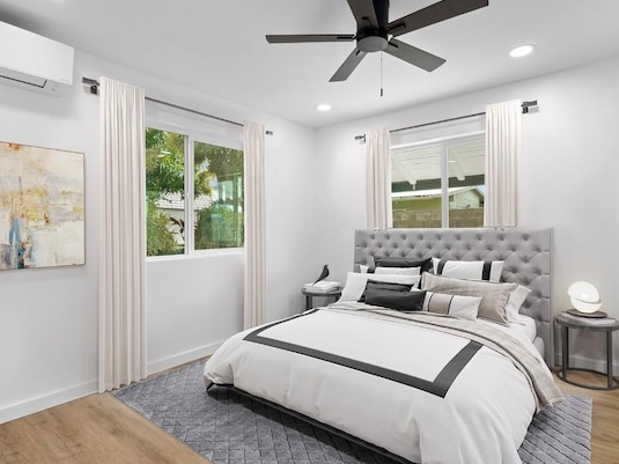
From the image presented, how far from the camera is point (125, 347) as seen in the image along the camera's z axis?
122 inches

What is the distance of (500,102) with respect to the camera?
355 cm

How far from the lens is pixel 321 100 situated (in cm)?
396

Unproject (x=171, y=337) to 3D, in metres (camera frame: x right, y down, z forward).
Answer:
(-1.29, 0.99, 3.55)

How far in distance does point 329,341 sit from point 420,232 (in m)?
2.05

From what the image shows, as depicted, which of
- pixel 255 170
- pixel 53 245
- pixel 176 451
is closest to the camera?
pixel 176 451

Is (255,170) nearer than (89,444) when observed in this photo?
No

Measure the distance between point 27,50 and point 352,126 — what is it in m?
3.26

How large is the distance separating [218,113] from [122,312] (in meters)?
2.14

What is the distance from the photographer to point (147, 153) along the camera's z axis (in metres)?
3.48

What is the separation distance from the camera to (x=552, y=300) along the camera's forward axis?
3241mm

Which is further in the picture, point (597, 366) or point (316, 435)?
point (597, 366)

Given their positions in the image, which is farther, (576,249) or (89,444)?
(576,249)

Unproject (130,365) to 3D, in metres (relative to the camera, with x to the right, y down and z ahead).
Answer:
(-1.46, 1.08, 3.08)

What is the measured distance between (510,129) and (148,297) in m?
3.64

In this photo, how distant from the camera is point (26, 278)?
105 inches

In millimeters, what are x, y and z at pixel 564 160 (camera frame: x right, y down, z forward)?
(2261, -638, 3236)

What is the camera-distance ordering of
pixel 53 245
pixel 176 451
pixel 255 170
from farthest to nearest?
pixel 255 170
pixel 53 245
pixel 176 451

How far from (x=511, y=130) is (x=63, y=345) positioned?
164 inches

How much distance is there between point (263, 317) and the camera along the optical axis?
4.14 m

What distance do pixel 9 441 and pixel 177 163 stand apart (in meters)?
2.45

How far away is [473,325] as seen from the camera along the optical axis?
2596 millimetres

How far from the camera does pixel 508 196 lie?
135 inches
